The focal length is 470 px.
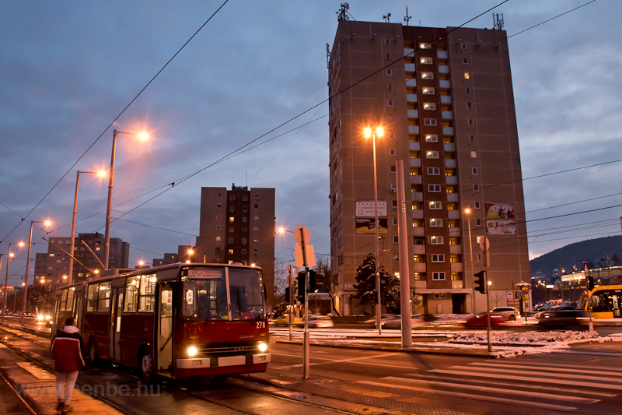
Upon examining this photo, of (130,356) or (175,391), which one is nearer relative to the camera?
(175,391)

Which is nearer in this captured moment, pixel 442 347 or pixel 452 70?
pixel 442 347

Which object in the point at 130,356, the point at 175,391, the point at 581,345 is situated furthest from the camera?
the point at 581,345

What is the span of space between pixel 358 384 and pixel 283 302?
56512 millimetres

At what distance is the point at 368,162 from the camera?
212 feet

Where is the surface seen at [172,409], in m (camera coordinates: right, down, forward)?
(-2.47, 3.59, 8.40)

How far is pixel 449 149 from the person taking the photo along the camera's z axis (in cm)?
6725

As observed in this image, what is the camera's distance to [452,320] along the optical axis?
48875 millimetres

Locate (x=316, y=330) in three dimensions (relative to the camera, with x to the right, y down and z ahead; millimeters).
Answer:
(374, 9101, 34938)

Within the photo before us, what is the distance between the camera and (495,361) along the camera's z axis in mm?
13586

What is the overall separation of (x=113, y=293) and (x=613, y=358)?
1460 cm

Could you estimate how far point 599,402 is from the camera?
7910 mm

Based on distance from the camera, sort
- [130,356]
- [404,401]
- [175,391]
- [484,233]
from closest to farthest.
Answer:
1. [404,401]
2. [175,391]
3. [130,356]
4. [484,233]

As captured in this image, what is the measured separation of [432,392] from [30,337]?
94.3ft

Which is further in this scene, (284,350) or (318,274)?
(284,350)

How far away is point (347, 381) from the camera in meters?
11.0

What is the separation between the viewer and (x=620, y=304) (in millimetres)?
37781

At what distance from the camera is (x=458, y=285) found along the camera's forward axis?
211 ft

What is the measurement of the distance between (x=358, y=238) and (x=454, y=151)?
746 inches

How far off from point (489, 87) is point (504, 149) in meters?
9.45

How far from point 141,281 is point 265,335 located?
3.71 metres

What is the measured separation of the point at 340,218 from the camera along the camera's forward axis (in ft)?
216

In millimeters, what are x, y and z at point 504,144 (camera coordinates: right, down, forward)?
(27628, -9006, 67438)
